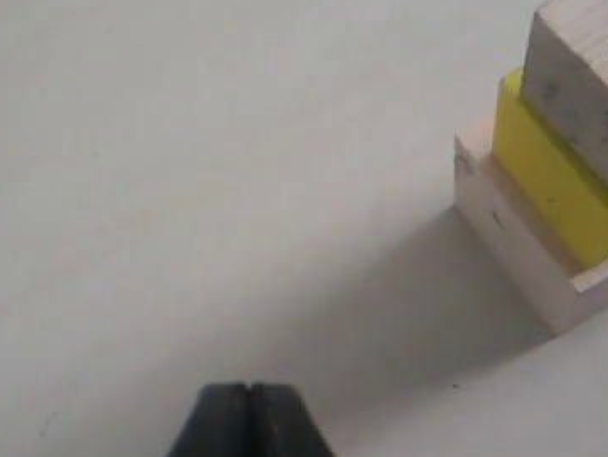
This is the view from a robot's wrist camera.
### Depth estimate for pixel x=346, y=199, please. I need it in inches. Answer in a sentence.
Its depth is about 17.1 inches.

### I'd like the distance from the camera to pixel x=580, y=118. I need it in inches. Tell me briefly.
Estimated at 10.1 inches.

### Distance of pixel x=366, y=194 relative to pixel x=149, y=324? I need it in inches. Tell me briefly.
Just about 5.2 inches.

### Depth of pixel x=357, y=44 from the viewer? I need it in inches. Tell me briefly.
About 18.4 inches.

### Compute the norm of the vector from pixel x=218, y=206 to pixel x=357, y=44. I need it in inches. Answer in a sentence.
My estimate is 4.8 inches.

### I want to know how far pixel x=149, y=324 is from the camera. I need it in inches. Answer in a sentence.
Pixel x=149, y=324 sits about 16.9 inches away.

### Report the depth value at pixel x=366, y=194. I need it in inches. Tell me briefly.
Approximately 17.1 inches.

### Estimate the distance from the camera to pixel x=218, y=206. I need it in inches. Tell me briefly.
About 17.6 inches from the camera.

